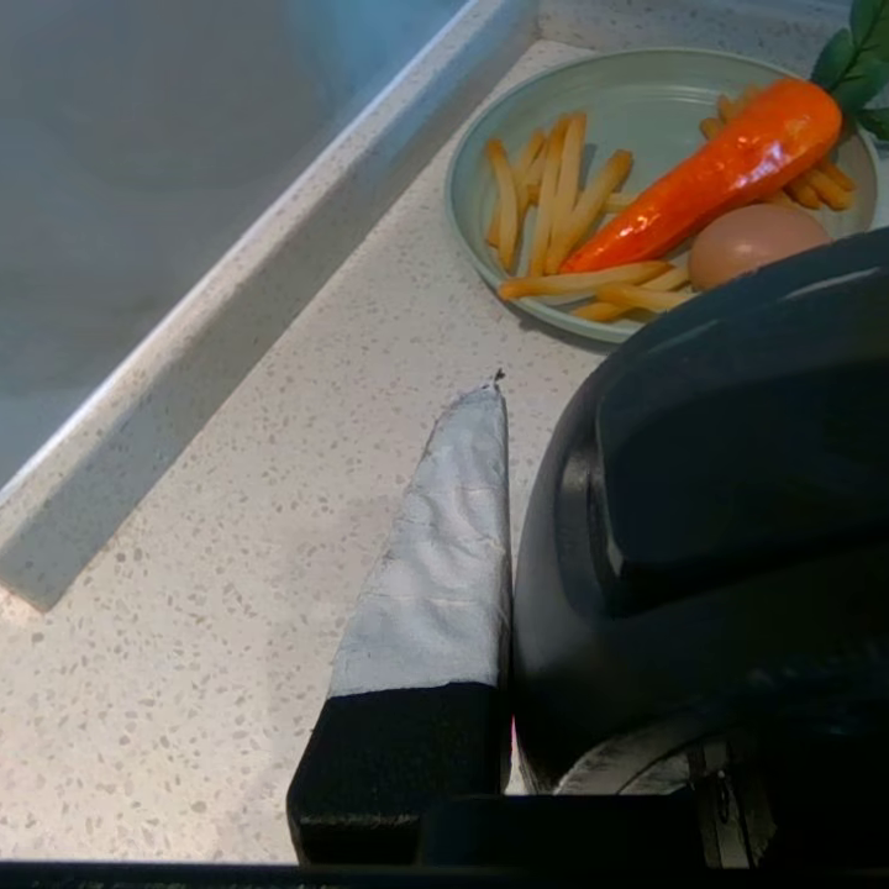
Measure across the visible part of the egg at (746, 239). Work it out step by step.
True size ≈ 5.4 cm
Opposite edges: (688, 263), (810, 214)
Size in pixels = √((810 - 688)² + (263 - 214)²) = 131 px
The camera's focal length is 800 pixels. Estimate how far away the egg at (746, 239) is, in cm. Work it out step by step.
Depth = focal length · true size / size in pixels = 800 · 5.4 / 131 = 33.0 cm
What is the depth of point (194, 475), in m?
0.34
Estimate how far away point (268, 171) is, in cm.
35.6
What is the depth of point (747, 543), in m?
0.07
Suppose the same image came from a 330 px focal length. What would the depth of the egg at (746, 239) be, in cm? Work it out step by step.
Depth = focal length · true size / size in pixels = 330 · 5.4 / 131 = 13.6 cm
